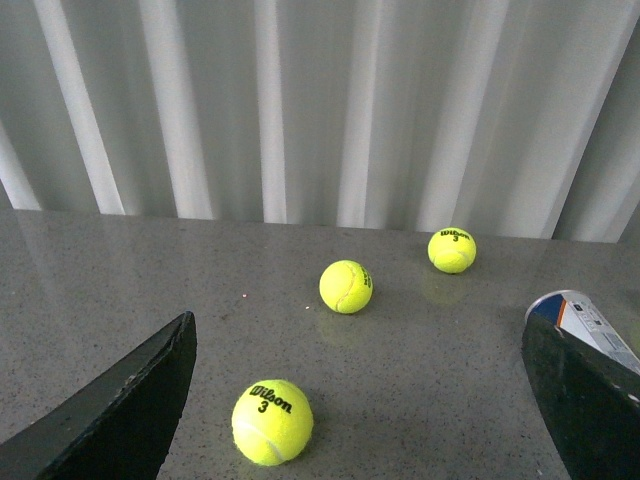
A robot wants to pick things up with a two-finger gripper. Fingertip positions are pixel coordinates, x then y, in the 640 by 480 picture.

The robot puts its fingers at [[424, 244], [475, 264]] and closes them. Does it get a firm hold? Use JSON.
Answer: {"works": true}

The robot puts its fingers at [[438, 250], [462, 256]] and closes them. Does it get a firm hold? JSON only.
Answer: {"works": false, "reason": "too_narrow"}

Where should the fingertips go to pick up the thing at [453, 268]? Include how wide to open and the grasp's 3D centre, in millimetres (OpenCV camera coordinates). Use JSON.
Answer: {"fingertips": [[425, 250], [478, 254]], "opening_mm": 79, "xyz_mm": [199, 10, 598]}

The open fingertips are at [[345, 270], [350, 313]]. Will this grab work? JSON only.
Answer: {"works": true}

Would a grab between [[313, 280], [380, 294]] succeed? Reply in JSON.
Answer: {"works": true}

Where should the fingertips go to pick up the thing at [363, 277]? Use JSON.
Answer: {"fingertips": [[315, 279], [375, 299]]}

